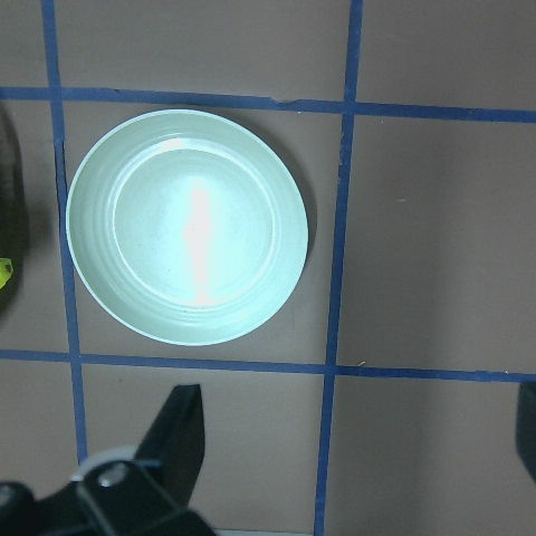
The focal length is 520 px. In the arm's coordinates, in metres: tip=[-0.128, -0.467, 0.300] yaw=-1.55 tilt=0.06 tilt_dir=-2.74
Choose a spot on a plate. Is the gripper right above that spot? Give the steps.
Plate: at (187, 223)
Spot straight below the gripper: (334, 218)
Gap right in the image ≈ -0.126 m
Gap up in the image ≈ 0.000 m
Image right, in the arm's axes = (cos(yaw), sin(yaw)) = (cos(-1.55), sin(-1.55)) = (0.021, -1.000)
Image up, in the arm's axes = (-sin(yaw), cos(yaw)) = (1.000, 0.021)
Move = gap right * image right + gap up * image up = -0.126 * (0.021, -1.000) + 0.000 * (1.000, 0.021) = (-0.003, 0.126) m
New position = tip + move = (-0.128, -0.467) + (-0.003, 0.126) = (-0.131, -0.341) m
Length of the move = sqrt((-0.003)^2 + 0.126^2) = 0.126 m
Lined up (within 0.02 m)? 0.126 >= 0.02, so no
